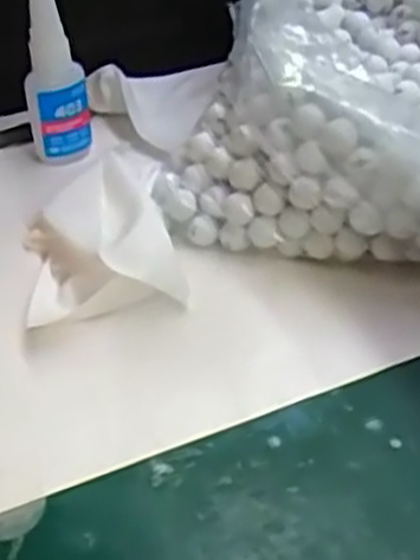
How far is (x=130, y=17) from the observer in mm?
554

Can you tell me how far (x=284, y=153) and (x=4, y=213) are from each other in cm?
16.1

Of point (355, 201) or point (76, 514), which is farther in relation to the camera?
point (355, 201)

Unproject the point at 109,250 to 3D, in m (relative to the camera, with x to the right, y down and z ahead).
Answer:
(-0.048, -0.014, 0.430)

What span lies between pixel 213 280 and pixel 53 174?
0.405 ft

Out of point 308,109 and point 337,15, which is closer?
point 308,109

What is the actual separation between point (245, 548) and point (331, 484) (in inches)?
1.76

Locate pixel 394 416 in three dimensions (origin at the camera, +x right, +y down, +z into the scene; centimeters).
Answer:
(8.0, 5.9, 38.8)

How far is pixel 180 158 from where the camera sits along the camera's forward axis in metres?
0.478

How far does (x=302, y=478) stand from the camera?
363mm

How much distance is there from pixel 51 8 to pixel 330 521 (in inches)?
12.07

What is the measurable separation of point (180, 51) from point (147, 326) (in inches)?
9.00

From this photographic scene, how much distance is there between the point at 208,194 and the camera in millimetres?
465

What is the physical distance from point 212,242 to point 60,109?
12.2 centimetres

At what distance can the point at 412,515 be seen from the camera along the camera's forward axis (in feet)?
1.145

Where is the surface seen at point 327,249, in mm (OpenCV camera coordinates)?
(59, -16, 449)

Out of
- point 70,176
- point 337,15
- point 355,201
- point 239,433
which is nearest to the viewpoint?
point 239,433

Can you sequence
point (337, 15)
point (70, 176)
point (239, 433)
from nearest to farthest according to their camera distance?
point (239, 433), point (70, 176), point (337, 15)

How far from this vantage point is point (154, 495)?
359 mm

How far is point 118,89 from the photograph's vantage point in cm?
55.9

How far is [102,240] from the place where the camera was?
43.6cm

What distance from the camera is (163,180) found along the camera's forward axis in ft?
1.543

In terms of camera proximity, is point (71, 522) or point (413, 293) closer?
point (71, 522)
